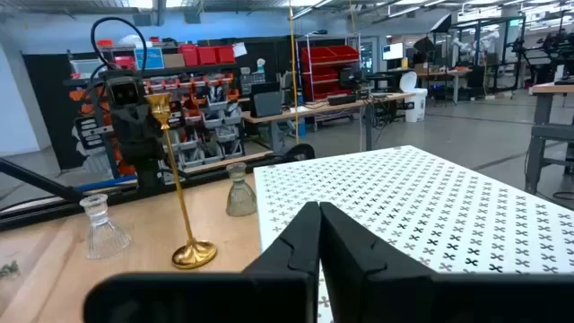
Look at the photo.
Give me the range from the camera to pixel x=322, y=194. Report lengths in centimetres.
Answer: Maybe 28 cm.
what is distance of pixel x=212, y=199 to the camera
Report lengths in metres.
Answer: It's about 0.67 m away.
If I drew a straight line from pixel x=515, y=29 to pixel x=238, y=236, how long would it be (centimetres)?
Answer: Roughly 663 cm in a straight line.
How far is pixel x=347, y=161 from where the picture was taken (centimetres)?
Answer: Maybe 37 cm.
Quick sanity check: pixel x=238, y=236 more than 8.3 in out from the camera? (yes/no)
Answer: yes
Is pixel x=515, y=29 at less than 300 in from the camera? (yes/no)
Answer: yes
